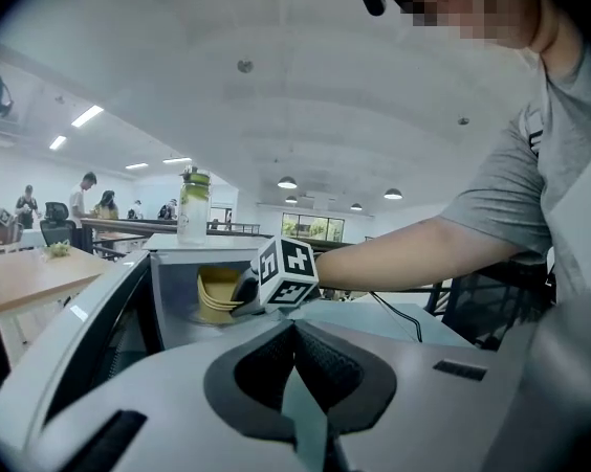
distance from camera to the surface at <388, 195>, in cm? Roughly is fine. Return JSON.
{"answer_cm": 407}
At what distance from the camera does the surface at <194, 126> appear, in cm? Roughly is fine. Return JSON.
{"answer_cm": 207}
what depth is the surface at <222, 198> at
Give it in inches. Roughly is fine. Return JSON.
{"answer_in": 211}
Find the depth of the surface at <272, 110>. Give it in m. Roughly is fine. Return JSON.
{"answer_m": 2.86}
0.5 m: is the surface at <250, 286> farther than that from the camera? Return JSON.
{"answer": false}
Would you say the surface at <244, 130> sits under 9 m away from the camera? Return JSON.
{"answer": true}
